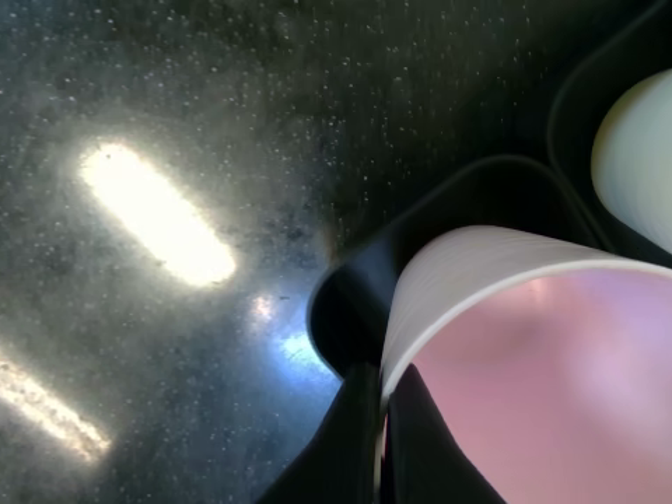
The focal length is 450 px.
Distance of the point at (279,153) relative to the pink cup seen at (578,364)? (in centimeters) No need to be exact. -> I get 12 centimeters.
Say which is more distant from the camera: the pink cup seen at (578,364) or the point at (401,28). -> The point at (401,28) is deeper.
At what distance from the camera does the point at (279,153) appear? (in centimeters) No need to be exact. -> About 17 centimeters from the camera.
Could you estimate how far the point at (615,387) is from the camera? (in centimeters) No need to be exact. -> Approximately 12 centimeters.
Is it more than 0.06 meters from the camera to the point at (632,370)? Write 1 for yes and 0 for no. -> 1
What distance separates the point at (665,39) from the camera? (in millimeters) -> I'd estimate 161 millimeters.
